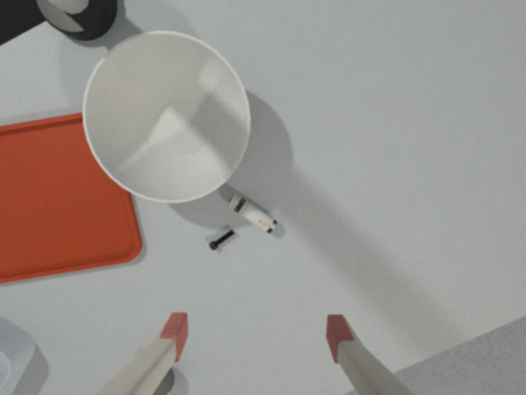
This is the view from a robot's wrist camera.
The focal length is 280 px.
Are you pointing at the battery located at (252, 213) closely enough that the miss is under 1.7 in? yes
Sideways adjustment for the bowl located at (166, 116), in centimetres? Relative to the jaws, the side-to-side position of the bowl located at (166, 116) is 12.4 cm left.
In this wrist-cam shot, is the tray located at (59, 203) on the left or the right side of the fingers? In this image, the tray located at (59, 203) sits on the gripper's left.
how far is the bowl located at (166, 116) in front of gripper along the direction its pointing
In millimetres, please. To be level with the bowl located at (166, 116), the gripper must still advance 274 mm.
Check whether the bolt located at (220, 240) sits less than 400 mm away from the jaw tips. yes
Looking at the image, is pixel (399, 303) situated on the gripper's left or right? With respect to the fingers, pixel (399, 303) is located on the right.
